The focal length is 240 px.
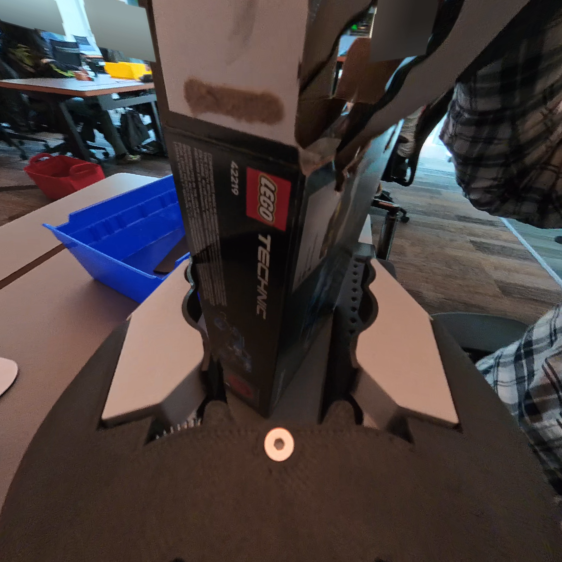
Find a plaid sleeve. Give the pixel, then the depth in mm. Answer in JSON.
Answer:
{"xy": [501, 137], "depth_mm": 255}

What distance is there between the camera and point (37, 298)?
357 mm

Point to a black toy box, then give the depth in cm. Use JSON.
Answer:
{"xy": [243, 243], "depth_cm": 11.6}

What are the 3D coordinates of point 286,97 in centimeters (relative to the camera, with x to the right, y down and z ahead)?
(0.2, -5.6, 7.1)

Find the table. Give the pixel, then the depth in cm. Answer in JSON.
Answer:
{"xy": [45, 319], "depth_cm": 33.1}

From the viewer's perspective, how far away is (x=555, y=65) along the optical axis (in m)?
0.192

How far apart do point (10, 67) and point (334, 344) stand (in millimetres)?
3489

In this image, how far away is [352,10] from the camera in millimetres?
106

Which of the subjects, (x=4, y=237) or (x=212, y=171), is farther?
(x=4, y=237)

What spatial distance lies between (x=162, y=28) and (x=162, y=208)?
447 millimetres

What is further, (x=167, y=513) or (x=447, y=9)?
(x=447, y=9)

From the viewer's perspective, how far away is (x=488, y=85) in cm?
21.8

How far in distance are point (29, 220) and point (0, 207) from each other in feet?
7.336

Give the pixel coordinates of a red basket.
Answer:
[63, 174]

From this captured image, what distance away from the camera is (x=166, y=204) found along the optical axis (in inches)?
18.82

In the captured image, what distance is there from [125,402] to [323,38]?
0.158 metres

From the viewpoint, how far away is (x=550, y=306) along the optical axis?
144.7cm

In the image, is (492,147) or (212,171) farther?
(492,147)

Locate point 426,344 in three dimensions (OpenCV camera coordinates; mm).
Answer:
(47, 21, 76)

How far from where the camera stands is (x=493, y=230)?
6.913ft

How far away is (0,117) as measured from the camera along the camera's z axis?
7.782 ft

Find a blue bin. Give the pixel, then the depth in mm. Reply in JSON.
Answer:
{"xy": [121, 243], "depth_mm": 420}
